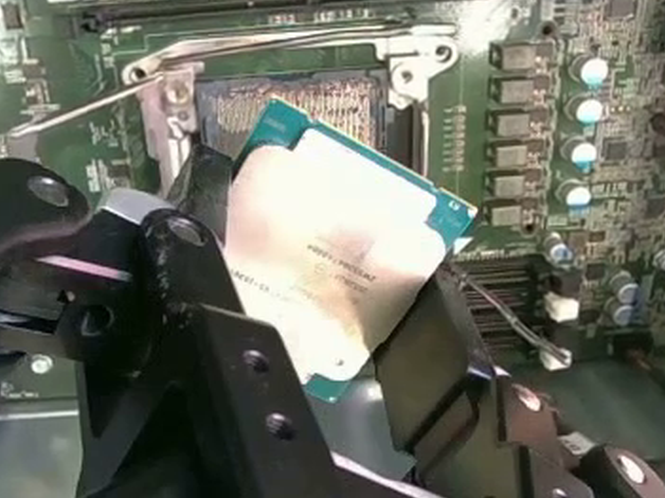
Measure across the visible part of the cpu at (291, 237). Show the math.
Physical size ≈ 4.1 cm
Opposite edges: (227, 199), (408, 306)
Apparent size = √((408 - 227)² + (306 - 199)²) = 210 px
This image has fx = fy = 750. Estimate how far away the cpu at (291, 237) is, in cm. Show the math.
Distance = focal length · physical size / apparent size = 750 · 4.1 / 210 = 14.6 cm
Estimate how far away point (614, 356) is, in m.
0.286
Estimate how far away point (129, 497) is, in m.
0.072
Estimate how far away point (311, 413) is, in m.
0.084
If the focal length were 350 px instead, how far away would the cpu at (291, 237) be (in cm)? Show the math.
Distance = focal length · physical size / apparent size = 350 · 4.1 / 210 = 6.8 cm
